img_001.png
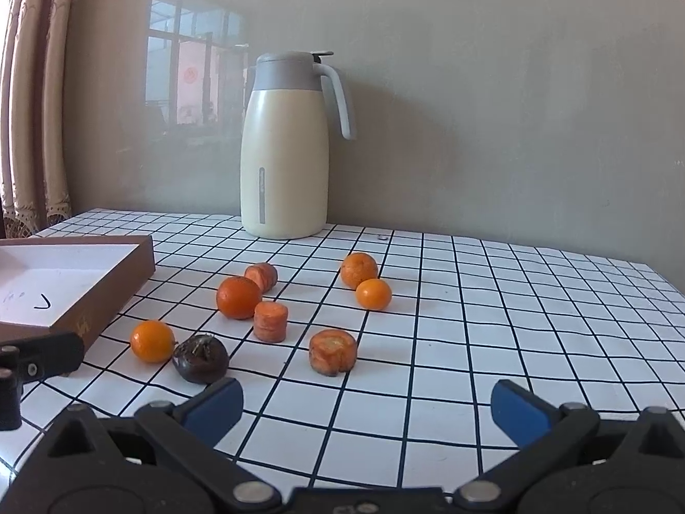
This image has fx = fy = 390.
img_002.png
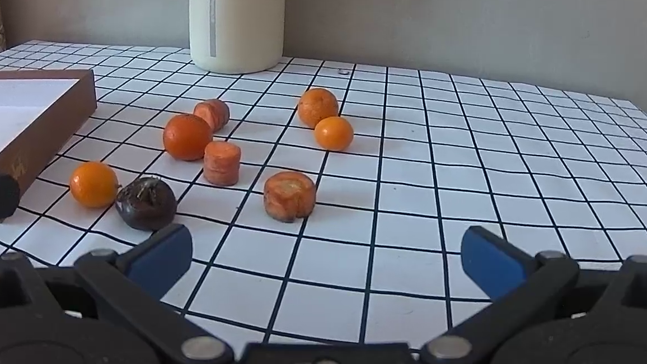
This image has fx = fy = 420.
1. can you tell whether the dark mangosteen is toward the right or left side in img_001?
left
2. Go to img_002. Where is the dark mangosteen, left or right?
left
